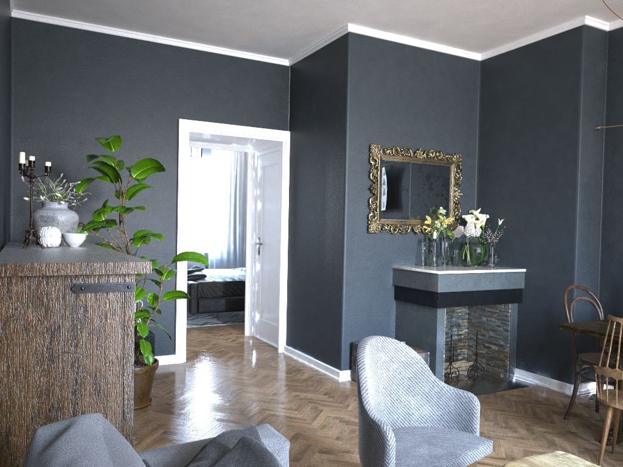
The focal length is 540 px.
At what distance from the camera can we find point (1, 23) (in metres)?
2.63

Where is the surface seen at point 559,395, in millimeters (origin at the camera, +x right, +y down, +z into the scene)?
(1973, 1221, 4292)

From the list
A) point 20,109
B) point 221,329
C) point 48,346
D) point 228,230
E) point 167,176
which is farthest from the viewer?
point 228,230

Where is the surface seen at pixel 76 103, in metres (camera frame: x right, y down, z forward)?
(-2.01, -1.18, 4.60)

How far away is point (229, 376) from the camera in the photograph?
4.65 meters

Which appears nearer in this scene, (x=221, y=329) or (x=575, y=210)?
(x=575, y=210)

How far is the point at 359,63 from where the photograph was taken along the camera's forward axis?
459 centimetres

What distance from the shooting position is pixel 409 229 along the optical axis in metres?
4.85

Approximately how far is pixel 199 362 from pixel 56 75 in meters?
2.82

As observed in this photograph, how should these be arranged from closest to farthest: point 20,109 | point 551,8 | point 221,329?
point 551,8 → point 20,109 → point 221,329

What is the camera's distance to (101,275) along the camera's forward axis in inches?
67.9

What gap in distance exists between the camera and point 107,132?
4.73 m

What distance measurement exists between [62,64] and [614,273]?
487cm

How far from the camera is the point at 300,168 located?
209 inches

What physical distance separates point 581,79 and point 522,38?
744mm

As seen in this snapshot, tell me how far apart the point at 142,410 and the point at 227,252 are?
639 cm

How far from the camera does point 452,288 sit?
14.3 feet

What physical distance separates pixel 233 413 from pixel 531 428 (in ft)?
6.55

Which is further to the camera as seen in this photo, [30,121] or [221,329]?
[221,329]

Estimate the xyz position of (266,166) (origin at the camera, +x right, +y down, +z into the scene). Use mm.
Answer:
(-507, -853, 6115)

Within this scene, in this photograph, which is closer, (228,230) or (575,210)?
(575,210)

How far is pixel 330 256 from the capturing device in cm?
478

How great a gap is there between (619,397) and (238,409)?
2.39 metres
